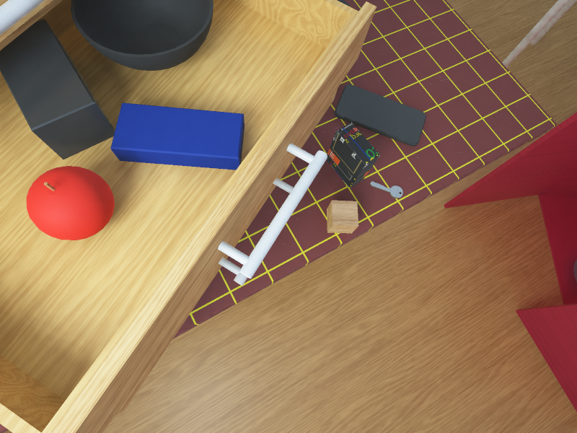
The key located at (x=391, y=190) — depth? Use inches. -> Along the camera's viewing axis, the key located at (x=391, y=190) is 21.4 in out.
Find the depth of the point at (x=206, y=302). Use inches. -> The point at (x=206, y=302) lies at roughly 18.2 in from the camera.
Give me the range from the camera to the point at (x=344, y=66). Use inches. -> The point at (x=344, y=66) lies at roughly 13.6 in from the camera.
